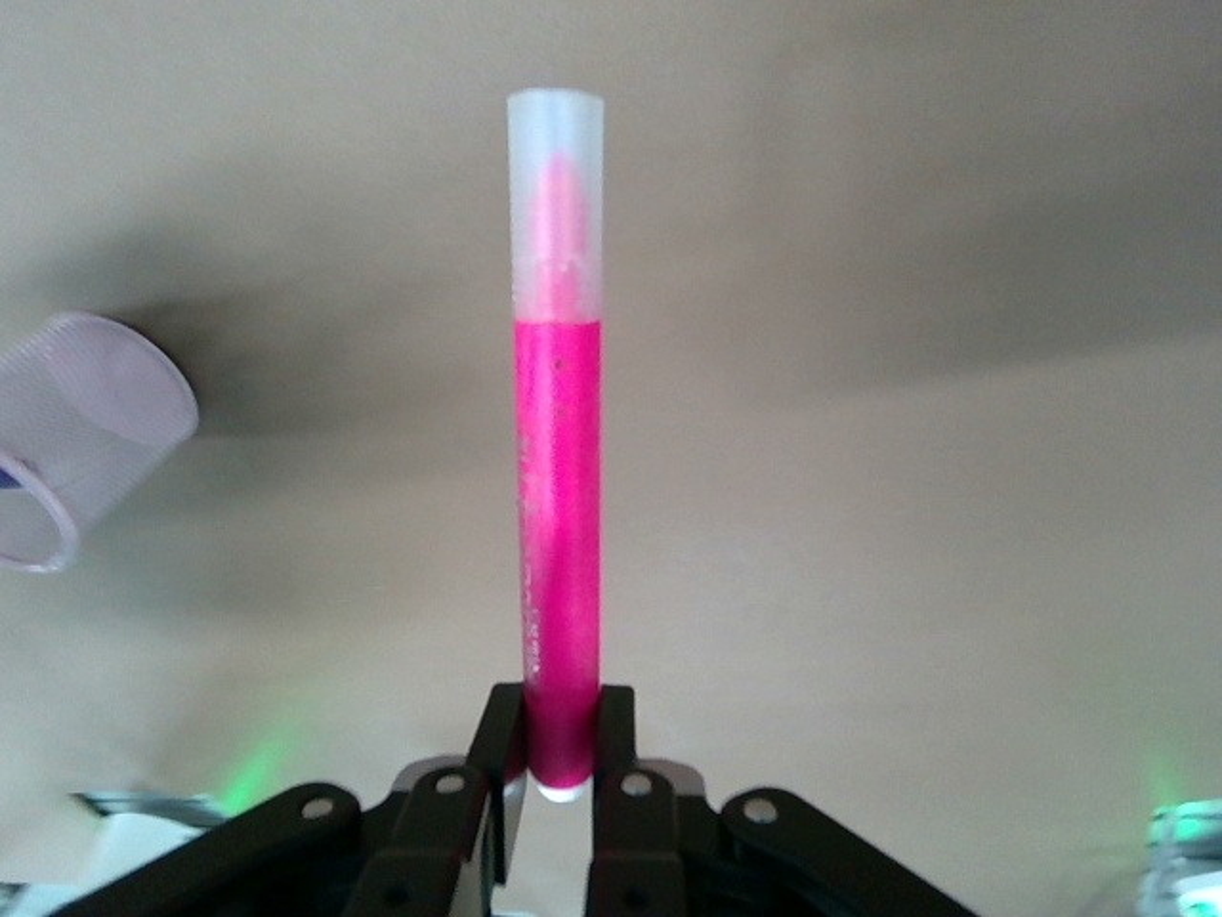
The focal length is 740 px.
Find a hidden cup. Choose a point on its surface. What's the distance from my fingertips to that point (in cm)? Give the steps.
Where the fingertips would meet: pixel (567, 730), depth ≈ 16.4 cm
Hidden cup: pixel (79, 436), depth ≈ 33.2 cm
Forward = object depth - fingertip depth = 33.2 - 16.4 = 16.8 cm
Right of the fingertips ≈ -23.3 cm
Down from the fingertips ≈ -7.1 cm
Total distance = √(forward² + right² + down²) = √(16.8² + (-23.3)² + (-7.1)²) = 29.6 cm
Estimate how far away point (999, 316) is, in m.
0.286
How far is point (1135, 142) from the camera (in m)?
0.241
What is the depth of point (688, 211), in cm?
28.2
